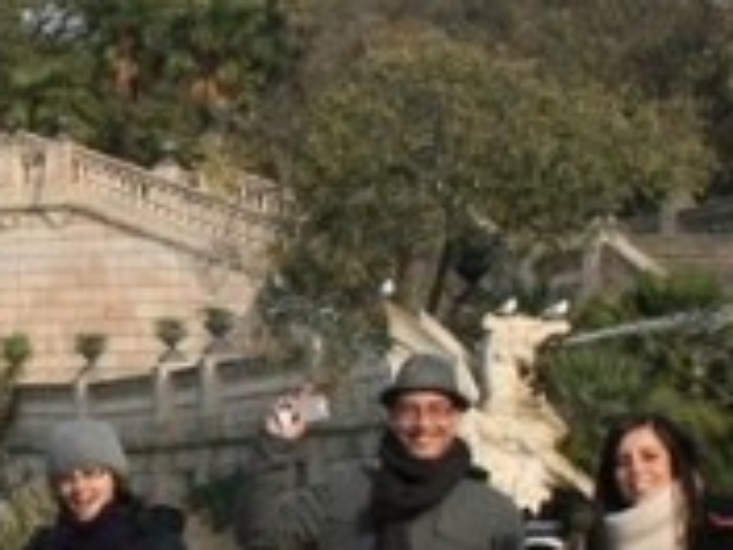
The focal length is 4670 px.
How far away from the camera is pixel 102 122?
63.7 metres

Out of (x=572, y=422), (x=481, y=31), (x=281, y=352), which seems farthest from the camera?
(x=481, y=31)

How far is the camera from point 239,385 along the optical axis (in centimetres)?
4232

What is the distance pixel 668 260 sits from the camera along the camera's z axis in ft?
151

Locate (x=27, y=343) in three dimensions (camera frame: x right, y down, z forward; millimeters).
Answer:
(-3477, 705, 47871)

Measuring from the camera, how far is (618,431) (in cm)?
1061

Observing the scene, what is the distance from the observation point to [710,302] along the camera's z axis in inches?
1377

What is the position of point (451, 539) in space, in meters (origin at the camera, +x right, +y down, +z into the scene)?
(0.19, 0.59, 10.43)

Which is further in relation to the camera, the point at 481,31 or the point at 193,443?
the point at 481,31

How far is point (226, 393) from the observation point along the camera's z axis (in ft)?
139

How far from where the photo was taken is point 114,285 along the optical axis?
4991 cm

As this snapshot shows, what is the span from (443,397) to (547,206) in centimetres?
3048

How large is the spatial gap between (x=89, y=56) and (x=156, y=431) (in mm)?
22707

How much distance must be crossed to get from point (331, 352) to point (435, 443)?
2980cm

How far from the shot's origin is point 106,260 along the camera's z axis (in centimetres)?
5000

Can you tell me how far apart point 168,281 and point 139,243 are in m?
0.59

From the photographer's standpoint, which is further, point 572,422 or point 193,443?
point 193,443

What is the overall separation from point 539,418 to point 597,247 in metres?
12.4

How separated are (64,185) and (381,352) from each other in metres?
11.9

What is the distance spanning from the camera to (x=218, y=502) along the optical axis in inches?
1576

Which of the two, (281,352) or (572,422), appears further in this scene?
(281,352)

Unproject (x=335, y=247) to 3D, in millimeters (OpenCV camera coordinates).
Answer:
(-274, -237, 40985)

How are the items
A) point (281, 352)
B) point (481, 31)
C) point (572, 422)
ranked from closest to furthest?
1. point (572, 422)
2. point (281, 352)
3. point (481, 31)
